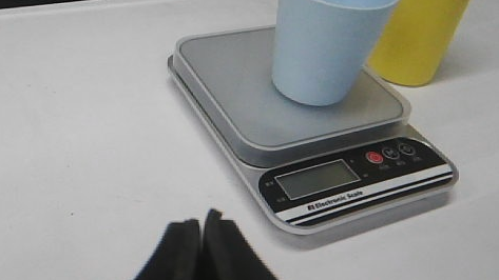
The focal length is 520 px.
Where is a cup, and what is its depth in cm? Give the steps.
Position in the image: (354, 11)
Edges: (277, 25), (377, 38)
Size in the image = √((377 - 277)² + (38 - 25)²) = 101 px
True size ≈ 6.5 cm
Depth = focal length × true size / size in the image = 520 × 6.5 / 101 = 33.5 cm
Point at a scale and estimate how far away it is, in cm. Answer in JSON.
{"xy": [320, 166], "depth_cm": 34.7}
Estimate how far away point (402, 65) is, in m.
0.460
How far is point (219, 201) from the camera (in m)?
0.344
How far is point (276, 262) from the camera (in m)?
0.311
